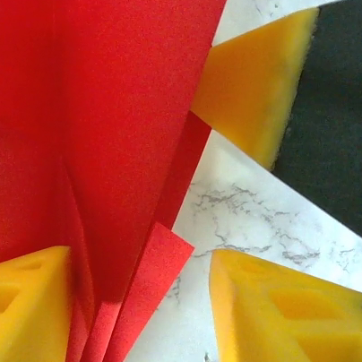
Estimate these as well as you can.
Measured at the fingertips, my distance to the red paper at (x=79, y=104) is 5 cm.
